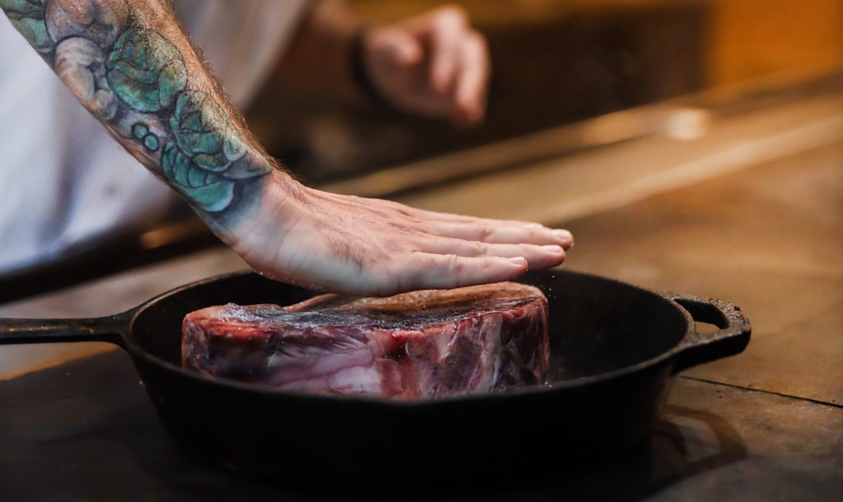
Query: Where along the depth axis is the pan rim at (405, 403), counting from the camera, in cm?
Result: 67 cm.
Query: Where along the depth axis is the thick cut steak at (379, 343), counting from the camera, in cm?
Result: 77 cm.
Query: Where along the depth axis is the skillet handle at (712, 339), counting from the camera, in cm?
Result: 75 cm.
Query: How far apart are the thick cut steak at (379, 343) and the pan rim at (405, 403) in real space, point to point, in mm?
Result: 109 mm.
